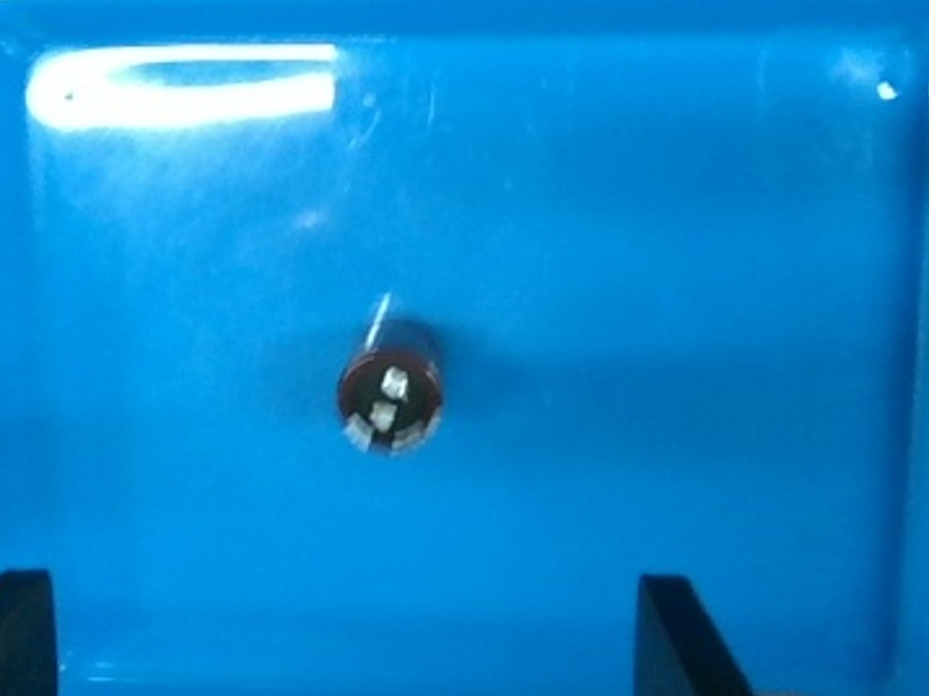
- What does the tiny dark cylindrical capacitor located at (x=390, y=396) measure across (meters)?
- Looks like 0.029 meters.
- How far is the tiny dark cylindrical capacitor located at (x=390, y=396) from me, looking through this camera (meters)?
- Estimated at 0.281 meters.
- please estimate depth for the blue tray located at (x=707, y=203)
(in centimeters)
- The depth is 31.6 centimeters.
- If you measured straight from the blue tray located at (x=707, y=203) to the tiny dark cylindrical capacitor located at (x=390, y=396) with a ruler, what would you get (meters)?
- Best guess: 0.118 meters.
